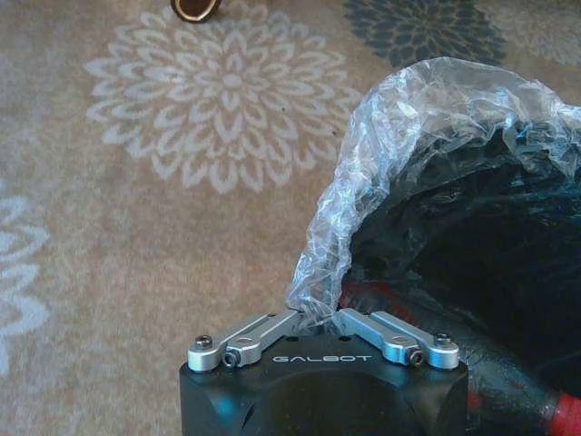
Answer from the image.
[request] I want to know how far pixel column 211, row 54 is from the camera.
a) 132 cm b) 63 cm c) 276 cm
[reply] b)
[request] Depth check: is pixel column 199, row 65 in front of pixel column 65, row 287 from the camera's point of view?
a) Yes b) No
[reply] b)
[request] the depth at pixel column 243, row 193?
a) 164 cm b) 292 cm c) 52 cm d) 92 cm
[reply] c)
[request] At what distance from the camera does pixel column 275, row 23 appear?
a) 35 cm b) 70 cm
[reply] b)
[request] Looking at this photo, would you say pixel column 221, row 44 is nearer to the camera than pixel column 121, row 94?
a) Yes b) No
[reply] b)
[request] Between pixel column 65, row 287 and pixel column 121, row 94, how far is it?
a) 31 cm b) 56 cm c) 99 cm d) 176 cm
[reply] a)
